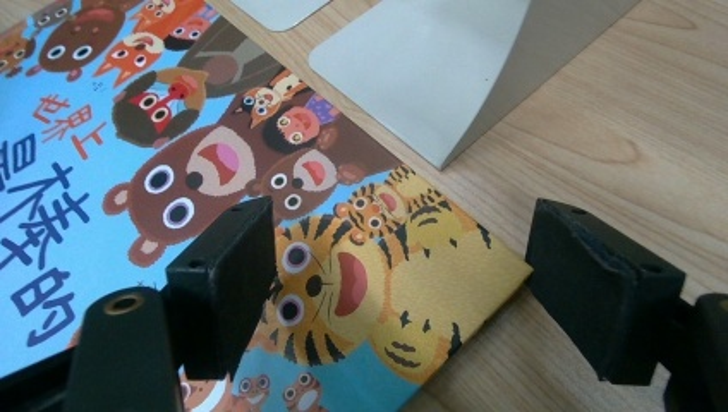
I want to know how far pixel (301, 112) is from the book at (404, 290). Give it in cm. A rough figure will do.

I get 8 centimetres.

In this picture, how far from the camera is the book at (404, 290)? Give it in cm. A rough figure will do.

Approximately 10 centimetres.

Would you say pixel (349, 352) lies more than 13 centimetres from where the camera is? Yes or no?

no

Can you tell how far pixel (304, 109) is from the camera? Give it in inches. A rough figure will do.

Pixel (304, 109) sits about 5 inches away.

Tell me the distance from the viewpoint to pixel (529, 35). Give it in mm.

About 101 millimetres from the camera.

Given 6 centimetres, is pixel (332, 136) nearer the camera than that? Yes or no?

no

